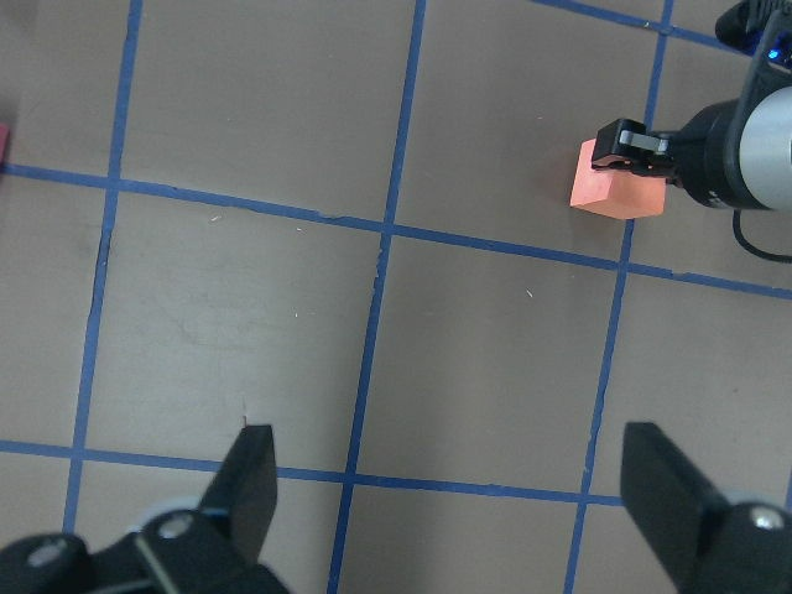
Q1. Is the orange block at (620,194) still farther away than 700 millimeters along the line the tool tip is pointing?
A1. No

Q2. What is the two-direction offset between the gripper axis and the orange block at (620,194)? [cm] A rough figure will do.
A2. 17 centimeters to the right and 5 centimeters up

